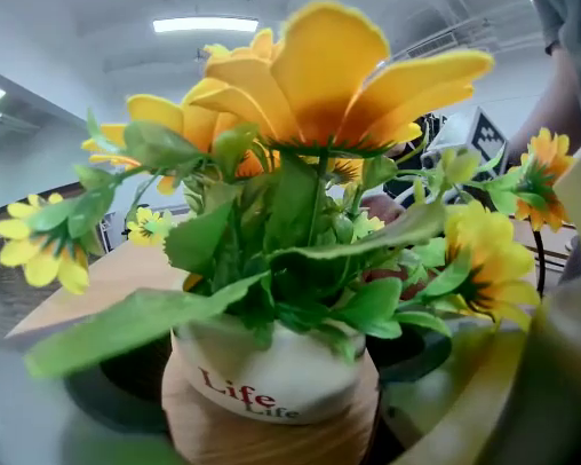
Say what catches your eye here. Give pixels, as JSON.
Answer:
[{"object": "pot", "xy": [271, 411]}]

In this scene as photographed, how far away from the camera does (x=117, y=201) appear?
6.846ft

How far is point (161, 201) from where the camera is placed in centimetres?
257.1

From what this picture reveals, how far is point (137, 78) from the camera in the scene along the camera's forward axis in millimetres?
1636

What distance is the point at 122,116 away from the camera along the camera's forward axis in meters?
1.765
